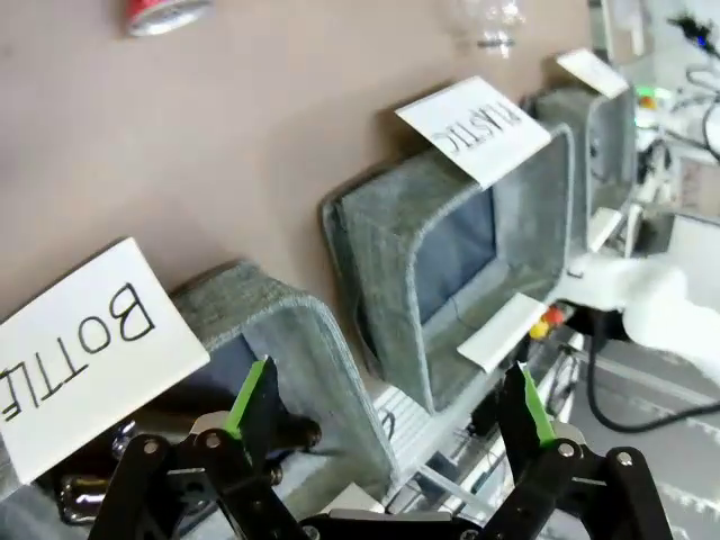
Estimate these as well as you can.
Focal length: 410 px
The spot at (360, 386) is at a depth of 26.9cm.
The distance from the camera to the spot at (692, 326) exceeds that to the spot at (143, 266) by 33.5cm.
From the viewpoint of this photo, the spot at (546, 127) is 37.7cm away.
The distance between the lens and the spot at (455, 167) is 32.4cm.
